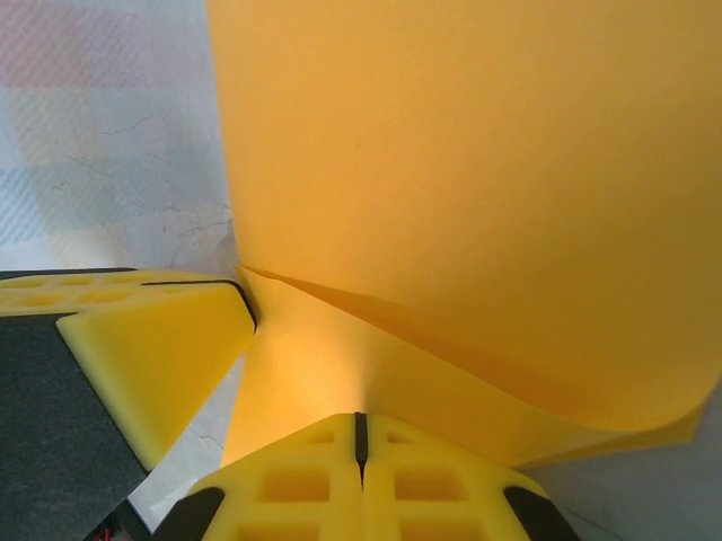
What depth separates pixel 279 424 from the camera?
0.12 metres

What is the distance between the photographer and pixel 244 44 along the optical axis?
8.8 cm

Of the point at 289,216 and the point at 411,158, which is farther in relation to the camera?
the point at 289,216

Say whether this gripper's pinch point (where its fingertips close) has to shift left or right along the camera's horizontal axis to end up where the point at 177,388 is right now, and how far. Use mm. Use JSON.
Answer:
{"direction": "left", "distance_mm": 39}

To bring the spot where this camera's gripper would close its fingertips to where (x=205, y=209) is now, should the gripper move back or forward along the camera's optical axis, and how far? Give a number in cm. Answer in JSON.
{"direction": "forward", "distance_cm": 2.5}

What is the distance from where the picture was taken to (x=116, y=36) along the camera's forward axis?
123mm

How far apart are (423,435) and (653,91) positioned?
0.06 meters

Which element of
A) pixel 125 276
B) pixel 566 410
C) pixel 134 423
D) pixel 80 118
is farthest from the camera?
pixel 80 118

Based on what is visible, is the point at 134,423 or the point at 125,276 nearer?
the point at 134,423

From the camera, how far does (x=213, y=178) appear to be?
0.361 feet

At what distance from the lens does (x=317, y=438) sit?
79 millimetres

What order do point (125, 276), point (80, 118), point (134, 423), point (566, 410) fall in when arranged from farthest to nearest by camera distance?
point (80, 118), point (125, 276), point (134, 423), point (566, 410)

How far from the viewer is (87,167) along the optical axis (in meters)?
0.17

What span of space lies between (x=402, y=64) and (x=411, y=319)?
41 mm

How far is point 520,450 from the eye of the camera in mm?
69

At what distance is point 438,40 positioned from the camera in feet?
0.20

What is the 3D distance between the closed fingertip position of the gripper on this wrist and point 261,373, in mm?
39

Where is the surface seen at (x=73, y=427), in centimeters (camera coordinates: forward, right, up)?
(8.3, -5.3, -2.9)

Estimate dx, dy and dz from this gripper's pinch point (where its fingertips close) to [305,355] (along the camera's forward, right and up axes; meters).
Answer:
(0.012, -0.013, 0.015)

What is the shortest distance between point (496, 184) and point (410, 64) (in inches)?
0.85

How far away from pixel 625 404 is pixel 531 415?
1.3cm

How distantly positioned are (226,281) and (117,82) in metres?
0.07

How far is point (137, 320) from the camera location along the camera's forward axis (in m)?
0.09

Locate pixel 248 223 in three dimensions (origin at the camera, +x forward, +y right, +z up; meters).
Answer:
(0.106, -0.025, 0.012)

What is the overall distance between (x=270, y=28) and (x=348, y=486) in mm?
79

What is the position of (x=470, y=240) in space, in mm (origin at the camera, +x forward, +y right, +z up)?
(66, 17, 5)

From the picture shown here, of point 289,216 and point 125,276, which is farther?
point 125,276
